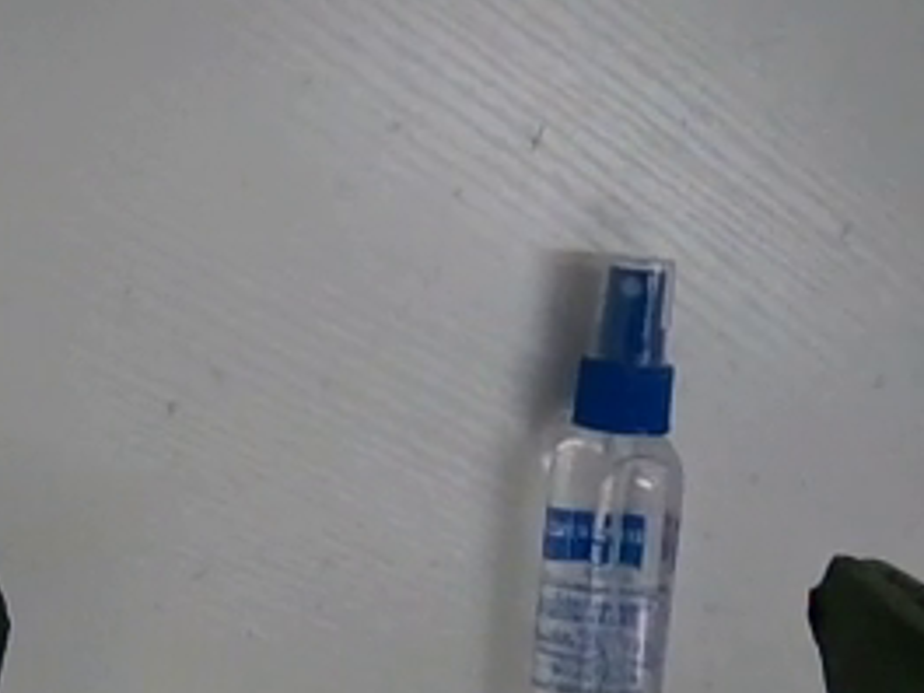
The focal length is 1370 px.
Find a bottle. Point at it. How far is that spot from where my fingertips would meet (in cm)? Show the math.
Where the fingertips would meet: pixel (407, 585), depth ≈ 14.9 cm
Bottle: pixel (610, 467), depth ≈ 31.3 cm
Ahead = object depth − fingertip depth = 31.3 − 14.9 = 16.4 cm
Right of the fingertips ≈ 4.0 cm
Down from the fingertips ≈ -0.9 cm
Total distance = √(ahead² + right² + down²) = √(16.4² + 4.0² + (-0.9)²) = 16.9 cm
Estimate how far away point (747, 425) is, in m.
0.35
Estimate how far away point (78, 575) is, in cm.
30.3
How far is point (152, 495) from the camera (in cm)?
30.5
